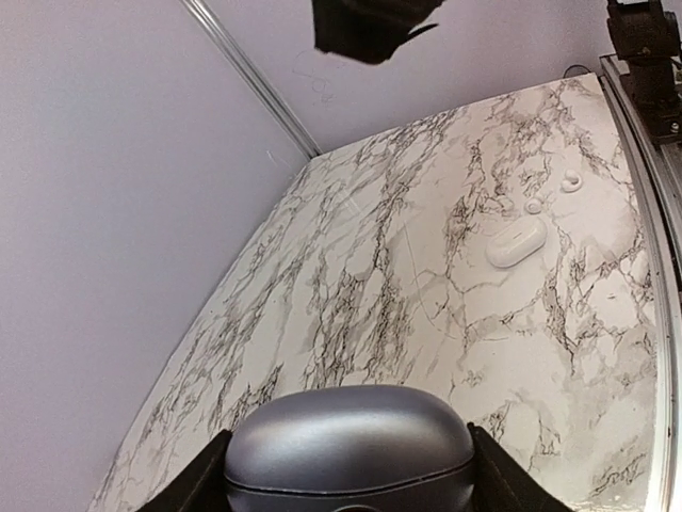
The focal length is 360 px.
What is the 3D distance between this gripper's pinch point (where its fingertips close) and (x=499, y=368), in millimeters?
209

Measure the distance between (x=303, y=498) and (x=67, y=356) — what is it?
2.054ft

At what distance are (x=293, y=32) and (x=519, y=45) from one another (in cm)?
47.7

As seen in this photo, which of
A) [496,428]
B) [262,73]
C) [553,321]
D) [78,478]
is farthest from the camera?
[262,73]

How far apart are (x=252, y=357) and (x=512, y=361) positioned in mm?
335

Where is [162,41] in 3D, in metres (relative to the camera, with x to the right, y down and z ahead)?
(-0.417, -0.500, 0.632)

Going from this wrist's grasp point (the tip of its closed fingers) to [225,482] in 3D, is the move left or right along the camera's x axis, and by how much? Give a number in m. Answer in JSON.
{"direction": "left", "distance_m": 0.031}

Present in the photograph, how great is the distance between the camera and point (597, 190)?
311 mm

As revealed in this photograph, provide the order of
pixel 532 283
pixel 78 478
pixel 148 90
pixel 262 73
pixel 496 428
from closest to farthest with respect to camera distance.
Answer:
pixel 496 428 → pixel 532 283 → pixel 78 478 → pixel 148 90 → pixel 262 73

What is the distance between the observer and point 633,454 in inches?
6.10

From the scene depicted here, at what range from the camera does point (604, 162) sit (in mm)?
327

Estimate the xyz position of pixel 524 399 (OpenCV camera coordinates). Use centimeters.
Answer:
(13.1, 10.0, 23.1)

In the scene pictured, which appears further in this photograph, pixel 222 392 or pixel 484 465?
pixel 222 392

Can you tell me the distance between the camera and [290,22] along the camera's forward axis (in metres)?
0.666

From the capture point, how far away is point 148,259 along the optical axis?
609mm

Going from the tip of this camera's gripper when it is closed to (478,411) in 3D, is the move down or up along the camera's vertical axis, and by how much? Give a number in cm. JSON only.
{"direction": "down", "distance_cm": 5.9}

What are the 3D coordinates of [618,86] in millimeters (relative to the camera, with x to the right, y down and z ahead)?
(405, -263, 388)

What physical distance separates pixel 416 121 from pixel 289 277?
45.8cm

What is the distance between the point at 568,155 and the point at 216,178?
0.666 metres

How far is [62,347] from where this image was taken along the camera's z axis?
1.530 ft

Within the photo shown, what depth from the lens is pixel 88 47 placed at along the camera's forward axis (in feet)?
1.657

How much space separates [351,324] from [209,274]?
423mm

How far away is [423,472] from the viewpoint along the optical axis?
2.79 inches

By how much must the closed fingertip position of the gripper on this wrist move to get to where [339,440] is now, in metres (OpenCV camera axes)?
(-0.003, -0.014, -0.019)

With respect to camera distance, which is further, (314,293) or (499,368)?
(314,293)

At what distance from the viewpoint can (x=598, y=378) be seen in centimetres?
20.5

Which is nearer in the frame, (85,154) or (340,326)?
(340,326)
